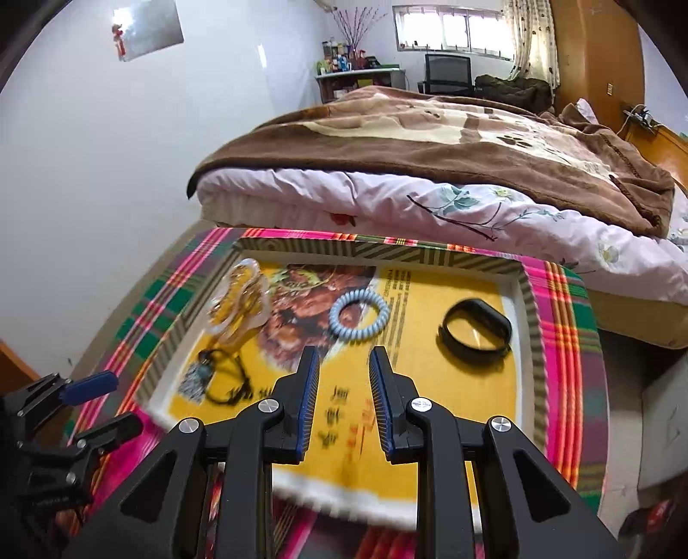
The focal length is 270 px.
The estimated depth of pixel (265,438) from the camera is 0.066 metres.
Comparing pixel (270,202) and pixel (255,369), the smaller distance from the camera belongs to pixel (255,369).
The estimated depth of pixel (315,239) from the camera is 0.280 metres.
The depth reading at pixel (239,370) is 0.219 metres.
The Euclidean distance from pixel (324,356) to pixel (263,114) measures 1.929 metres.
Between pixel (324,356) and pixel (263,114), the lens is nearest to pixel (324,356).
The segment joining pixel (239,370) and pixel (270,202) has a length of 0.529 metres.
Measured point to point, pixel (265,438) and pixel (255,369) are 0.164 metres apart.
